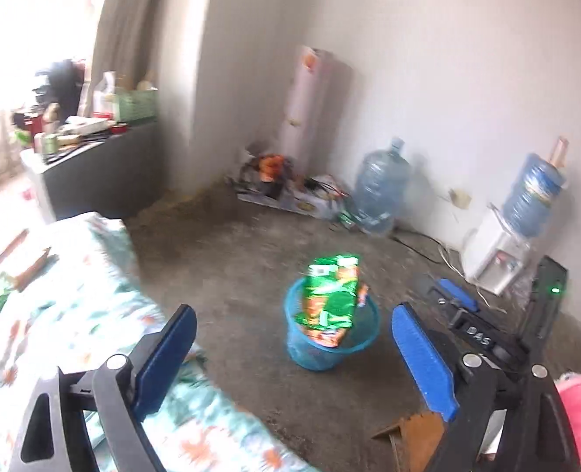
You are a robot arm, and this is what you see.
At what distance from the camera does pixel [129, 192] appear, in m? I'd estimate 1.032 m.
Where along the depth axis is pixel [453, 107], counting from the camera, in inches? Looks like 40.1 in.
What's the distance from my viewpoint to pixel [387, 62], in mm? About 1066 mm.
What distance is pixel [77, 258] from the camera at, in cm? Somewhere near 28.1 cm.
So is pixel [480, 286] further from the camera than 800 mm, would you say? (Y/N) Y
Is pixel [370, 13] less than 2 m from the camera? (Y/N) Y
